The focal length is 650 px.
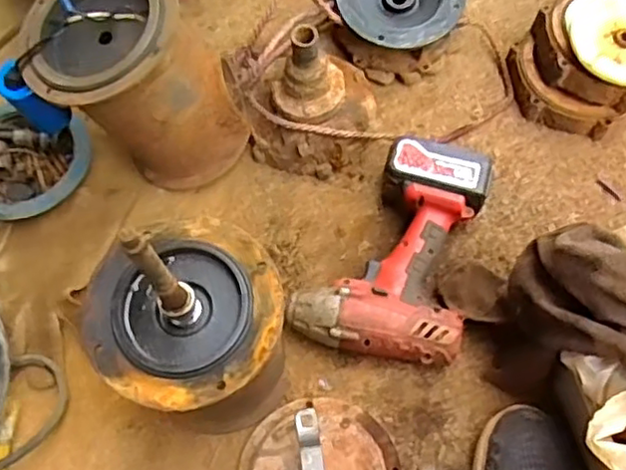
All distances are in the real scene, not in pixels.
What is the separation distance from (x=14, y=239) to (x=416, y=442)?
1.570 ft

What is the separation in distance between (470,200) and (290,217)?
0.197 meters

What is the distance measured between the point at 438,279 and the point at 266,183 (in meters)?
0.223

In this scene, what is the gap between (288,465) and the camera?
59.6cm

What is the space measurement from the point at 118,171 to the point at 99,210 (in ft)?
0.167

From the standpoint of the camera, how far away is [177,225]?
511 mm

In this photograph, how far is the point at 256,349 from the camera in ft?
1.553

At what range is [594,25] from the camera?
0.707 m

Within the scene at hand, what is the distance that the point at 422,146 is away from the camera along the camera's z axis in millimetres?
670

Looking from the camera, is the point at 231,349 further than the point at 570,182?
No

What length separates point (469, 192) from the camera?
0.656 meters

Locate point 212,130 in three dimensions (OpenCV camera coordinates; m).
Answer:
(-0.105, -0.109, 0.675)

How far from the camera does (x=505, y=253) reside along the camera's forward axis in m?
0.702

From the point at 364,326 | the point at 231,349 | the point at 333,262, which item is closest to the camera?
the point at 231,349

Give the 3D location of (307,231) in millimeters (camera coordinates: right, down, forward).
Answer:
(-6, -4, 717)

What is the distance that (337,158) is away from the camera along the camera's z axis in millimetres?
725

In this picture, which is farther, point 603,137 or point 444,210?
point 603,137

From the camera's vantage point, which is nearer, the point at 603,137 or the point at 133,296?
the point at 133,296

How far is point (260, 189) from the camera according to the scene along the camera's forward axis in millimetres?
742

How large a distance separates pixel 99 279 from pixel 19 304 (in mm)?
237

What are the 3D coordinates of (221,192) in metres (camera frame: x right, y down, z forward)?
(-0.103, -0.048, 0.732)

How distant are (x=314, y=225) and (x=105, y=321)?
295mm

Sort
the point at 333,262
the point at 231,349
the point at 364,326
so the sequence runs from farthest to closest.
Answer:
the point at 333,262 > the point at 364,326 > the point at 231,349
